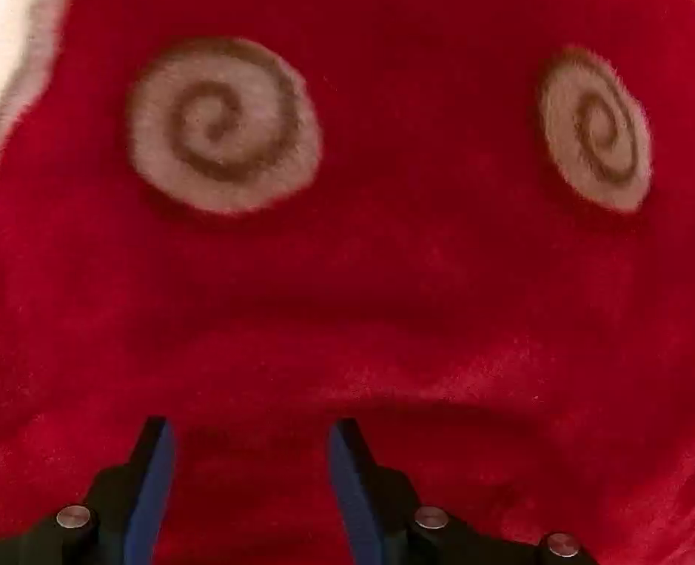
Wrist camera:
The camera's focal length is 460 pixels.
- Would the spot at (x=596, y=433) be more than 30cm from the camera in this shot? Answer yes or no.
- No
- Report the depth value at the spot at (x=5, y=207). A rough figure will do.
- About 13cm
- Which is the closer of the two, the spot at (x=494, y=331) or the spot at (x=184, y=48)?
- The spot at (x=184, y=48)
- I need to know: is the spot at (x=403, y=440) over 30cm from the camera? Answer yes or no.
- No
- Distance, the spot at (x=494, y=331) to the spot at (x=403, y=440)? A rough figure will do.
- About 5cm
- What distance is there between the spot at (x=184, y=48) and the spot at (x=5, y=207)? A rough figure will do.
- About 9cm
